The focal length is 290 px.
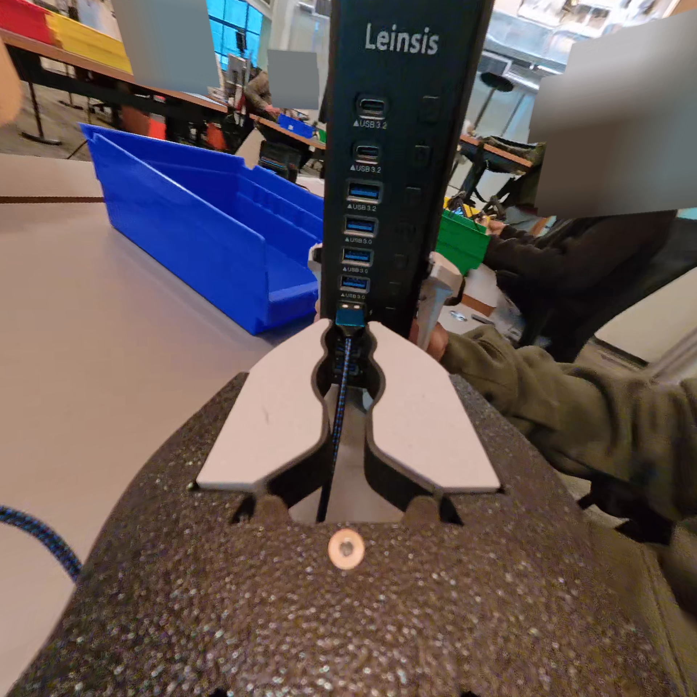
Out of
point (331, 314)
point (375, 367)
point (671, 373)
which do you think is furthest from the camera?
point (671, 373)

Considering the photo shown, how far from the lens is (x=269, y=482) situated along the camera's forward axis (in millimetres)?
63

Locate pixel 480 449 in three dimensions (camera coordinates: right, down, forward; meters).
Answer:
(0.032, 0.024, 0.070)

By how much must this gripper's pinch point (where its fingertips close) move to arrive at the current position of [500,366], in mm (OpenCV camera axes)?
(137, 26, 119)

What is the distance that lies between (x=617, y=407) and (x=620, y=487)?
0.077 meters

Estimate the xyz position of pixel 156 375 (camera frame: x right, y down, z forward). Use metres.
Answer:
(-0.143, 0.020, 0.218)

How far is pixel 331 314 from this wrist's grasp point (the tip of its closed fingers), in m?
0.012

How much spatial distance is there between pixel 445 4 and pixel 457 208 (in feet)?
3.423

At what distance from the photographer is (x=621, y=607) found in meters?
0.189

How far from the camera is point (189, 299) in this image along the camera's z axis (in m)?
0.305

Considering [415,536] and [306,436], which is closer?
[415,536]

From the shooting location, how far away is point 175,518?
0.186ft

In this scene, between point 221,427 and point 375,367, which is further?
point 375,367

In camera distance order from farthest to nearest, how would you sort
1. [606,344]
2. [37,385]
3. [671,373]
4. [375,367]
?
[606,344] → [671,373] → [37,385] → [375,367]

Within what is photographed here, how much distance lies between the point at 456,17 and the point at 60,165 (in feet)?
2.108

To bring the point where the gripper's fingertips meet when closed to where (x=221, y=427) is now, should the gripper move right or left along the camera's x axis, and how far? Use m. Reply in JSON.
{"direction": "left", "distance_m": 0.032}

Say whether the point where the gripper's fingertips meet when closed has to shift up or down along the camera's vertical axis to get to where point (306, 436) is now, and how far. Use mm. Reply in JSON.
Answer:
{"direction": "down", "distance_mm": 33}

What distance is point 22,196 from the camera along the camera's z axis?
1.164 feet

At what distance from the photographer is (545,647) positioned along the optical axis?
0.129 feet

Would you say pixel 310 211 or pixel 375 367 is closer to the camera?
pixel 375 367

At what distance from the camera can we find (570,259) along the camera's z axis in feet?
2.488

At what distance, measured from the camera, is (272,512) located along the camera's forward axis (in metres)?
0.057

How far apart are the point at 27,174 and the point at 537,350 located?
0.689m

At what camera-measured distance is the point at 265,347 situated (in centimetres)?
28.6

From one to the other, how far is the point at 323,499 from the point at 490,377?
0.623 feet

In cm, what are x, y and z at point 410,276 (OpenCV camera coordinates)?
(2.8, -3.3, 13.4)

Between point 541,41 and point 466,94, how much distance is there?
248.37 inches
